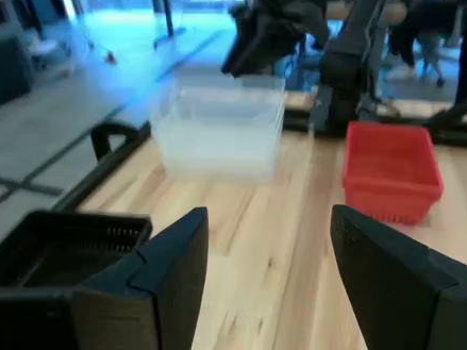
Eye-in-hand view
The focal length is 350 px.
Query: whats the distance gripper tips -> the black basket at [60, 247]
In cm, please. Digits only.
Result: 39.6
